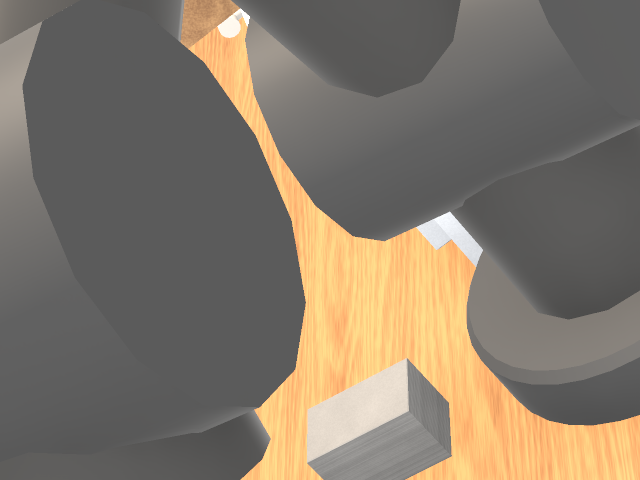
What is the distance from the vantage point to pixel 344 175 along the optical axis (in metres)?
0.881

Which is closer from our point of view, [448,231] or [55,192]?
[55,192]

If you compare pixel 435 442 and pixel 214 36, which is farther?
pixel 214 36

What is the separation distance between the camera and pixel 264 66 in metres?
0.886

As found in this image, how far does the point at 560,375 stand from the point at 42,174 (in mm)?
424

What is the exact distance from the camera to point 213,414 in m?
0.569

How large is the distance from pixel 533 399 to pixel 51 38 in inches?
16.90

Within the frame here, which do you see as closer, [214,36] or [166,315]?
[166,315]

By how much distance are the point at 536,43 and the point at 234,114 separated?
23.6cm

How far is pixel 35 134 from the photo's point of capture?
541 mm

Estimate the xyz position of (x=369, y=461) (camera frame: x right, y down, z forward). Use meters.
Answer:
(0.021, 0.093, 0.990)

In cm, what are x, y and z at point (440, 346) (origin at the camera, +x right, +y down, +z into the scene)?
(5.3, 4.7, 104.4)

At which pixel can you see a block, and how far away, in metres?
(380, 428), 0.978 metres

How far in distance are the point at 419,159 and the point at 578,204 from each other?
7.0 cm

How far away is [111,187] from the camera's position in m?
0.559

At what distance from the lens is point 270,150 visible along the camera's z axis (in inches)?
49.23

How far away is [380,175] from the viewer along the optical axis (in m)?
0.878

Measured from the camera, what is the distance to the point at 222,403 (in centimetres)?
56.3
